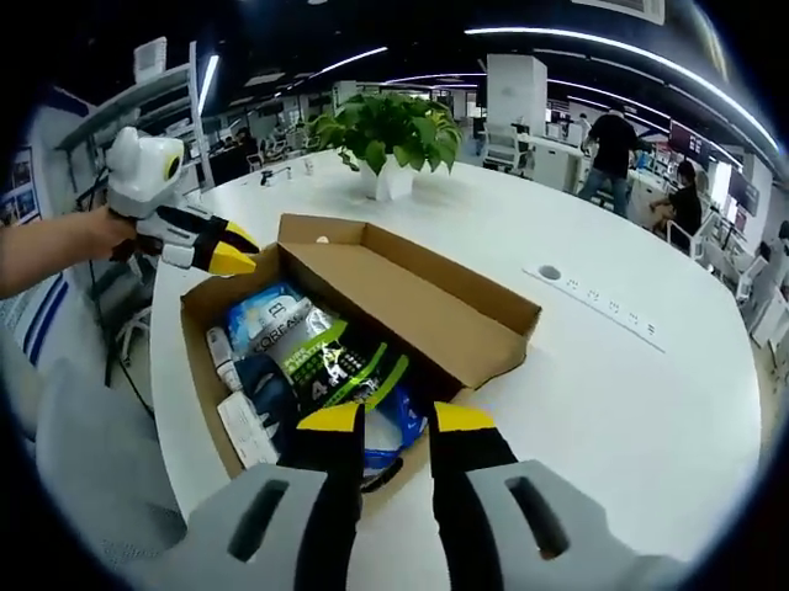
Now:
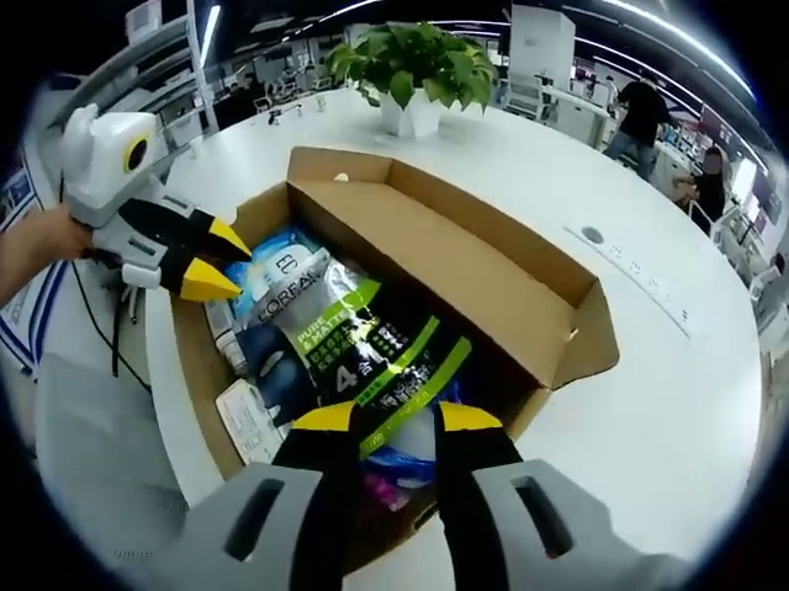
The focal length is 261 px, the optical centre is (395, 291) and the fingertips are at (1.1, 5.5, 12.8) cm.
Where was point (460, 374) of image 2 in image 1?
[401, 383]
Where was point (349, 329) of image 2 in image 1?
[322, 355]
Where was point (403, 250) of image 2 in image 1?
[369, 298]
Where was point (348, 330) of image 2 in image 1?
[321, 356]
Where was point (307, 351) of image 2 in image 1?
[291, 372]
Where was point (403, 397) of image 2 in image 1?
[360, 401]
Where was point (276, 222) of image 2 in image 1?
[268, 276]
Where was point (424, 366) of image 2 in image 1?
[376, 378]
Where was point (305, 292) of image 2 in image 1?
[290, 331]
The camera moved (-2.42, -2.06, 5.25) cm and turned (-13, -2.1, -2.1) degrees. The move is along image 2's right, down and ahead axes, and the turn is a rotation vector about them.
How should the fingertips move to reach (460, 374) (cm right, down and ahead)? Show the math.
Match in image 1: (401, 383)
Lens distortion: small
With the camera's turn undone = (401, 383) rotated by (13, 2.1, 2.1) degrees = (408, 321)
Parallax in y = 321 - 374 = -53 px
Pixels from centre = 321 - 291 = 30 px
Depth = (focal length * move down - pixels from centre * move ahead) / parallax = (261 * (-2.06) - 30 * 5.25) / (-53) = (-537.66 - 157.5) / (-53) = -695.16 / (-53) = 13.1 cm
Right of the camera ~ 3.5 cm
Down from the camera ~ 4.5 cm
From the fingertips = (right, down, depth) - fingertips = (3.5, 4.5, 13.1) - (1.1, 5.5, 12.8) = (2.4, -1.0, 0.3) cm
Between the fingers? maybe
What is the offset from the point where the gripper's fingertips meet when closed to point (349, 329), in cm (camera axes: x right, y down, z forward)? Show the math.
Match in image 1: (322, 355)
Lens distortion: too large to triangulate
Depth by eye ~ 16.5 cm
Right of the camera = (x - centre x) * depth / focal length = (349 - 395) * 16.5 / 261 = -2.9 cm
Down from the camera = (y - centre y) * depth / focal length = (329 - 291) * 16.5 / 261 = 2.4 cm
From the fingertips = (right, down, depth) - fingertips = (-2.9, 2.4, 16.5) - (1.1, 5.5, 12.8) = (-4.0, -3.1, 3.7) cm
Between the fingers? no
